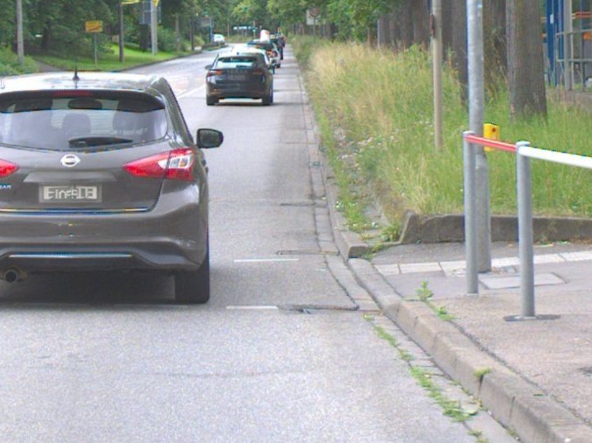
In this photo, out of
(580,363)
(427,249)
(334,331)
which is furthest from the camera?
(427,249)

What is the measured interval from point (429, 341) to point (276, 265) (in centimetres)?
603

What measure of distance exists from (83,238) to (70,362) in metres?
2.19

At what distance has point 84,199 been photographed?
684 inches

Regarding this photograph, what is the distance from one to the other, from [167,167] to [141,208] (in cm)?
32

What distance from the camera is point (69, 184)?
17357mm

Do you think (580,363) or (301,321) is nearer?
(580,363)

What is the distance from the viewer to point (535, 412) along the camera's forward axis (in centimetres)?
1241

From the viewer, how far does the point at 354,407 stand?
1345 centimetres

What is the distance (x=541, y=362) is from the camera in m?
14.1

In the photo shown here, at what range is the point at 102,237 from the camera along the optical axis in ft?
56.7

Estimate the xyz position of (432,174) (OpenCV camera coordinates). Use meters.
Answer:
(1.15, -0.39, 24.03)

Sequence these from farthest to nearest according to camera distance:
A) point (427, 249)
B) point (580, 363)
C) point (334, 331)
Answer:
point (427, 249) → point (334, 331) → point (580, 363)

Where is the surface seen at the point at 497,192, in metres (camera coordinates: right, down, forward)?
(1.41, -0.20, 20.08)

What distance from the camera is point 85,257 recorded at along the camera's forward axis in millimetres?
17266

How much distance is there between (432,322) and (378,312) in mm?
1701

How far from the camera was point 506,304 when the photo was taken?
17429 mm

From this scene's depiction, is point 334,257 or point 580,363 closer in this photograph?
point 580,363

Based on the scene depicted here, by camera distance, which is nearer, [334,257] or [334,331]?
[334,331]

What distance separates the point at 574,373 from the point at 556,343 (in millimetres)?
1322

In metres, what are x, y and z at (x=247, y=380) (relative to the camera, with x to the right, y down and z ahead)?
(-0.25, 0.81, 14.58)

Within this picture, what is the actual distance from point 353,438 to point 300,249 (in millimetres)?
12288

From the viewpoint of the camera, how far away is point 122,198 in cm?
1733
